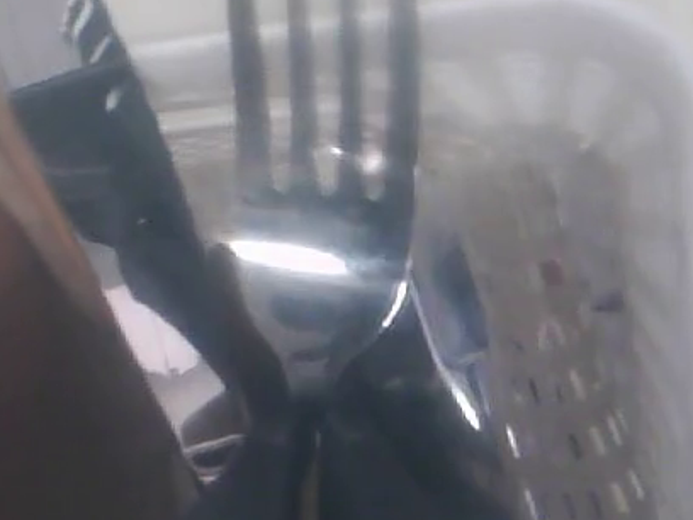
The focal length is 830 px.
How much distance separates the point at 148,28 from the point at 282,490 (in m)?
0.149

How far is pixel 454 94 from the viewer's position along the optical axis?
7.25 inches

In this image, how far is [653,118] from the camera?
0.178 metres

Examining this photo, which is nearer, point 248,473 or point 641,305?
point 248,473

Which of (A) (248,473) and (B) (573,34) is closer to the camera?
(A) (248,473)

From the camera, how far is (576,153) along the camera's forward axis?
17.9cm

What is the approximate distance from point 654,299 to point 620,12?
0.200ft

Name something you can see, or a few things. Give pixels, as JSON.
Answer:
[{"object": "fork", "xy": [316, 254]}]

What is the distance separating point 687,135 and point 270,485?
0.128m

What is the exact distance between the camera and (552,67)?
0.596 feet

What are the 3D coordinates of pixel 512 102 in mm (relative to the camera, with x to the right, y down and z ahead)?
(36, -34, 183)

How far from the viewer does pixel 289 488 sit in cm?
9.0

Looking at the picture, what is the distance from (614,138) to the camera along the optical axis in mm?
179

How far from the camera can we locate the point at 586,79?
0.591 feet

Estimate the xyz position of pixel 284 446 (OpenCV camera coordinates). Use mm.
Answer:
(-7, 22, 99)

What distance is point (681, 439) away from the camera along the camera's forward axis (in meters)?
0.185

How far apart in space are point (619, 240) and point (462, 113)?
4.3 centimetres
